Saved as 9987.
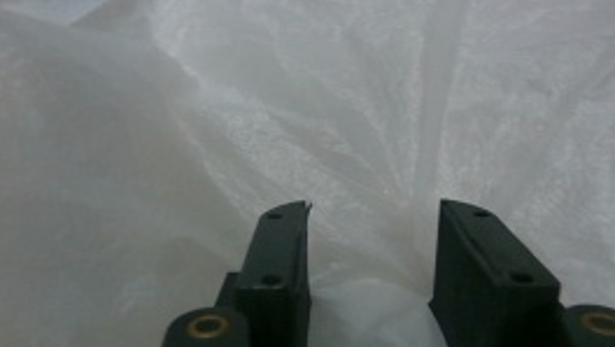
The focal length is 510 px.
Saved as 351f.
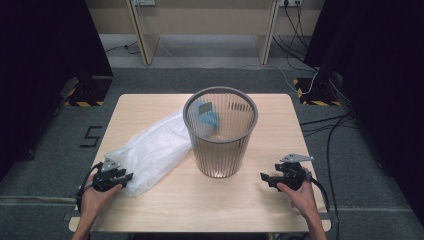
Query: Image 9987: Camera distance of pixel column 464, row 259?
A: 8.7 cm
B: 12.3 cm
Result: A
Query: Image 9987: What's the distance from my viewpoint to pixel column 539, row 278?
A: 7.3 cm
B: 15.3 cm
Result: A
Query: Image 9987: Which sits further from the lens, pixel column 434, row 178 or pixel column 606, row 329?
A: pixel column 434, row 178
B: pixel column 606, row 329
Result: A
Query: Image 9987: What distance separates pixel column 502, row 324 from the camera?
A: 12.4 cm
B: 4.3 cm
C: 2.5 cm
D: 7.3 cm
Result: D
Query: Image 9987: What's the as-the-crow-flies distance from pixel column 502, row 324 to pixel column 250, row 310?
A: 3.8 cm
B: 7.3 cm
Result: A
